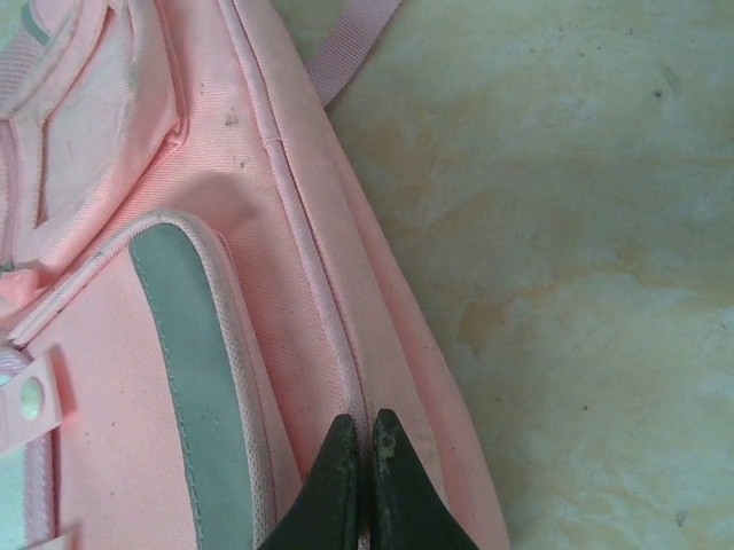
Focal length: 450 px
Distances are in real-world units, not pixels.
Tell me the distance between the spot at (707, 18) and the spot at (586, 529).

16.1 cm

Checking: how far is the spot at (254, 425) from the spot at (614, 297)?

11.5 cm

Which is nearer to us in this shot, the spot at (428, 119) or the spot at (254, 425)?

the spot at (254, 425)

Would you say the spot at (562, 473) sits under 7 cm away from the camera? Yes or no?

no

Estimate the camera's range to the spot at (707, 18).

13.2 cm

Give the depth of the spot at (586, 529) relative to the camera.

14.1 cm

Give me the range from the camera to the spot at (668, 376).

13.3 cm

need distance the spot at (668, 376) to the spot at (428, 119)

11.8 cm

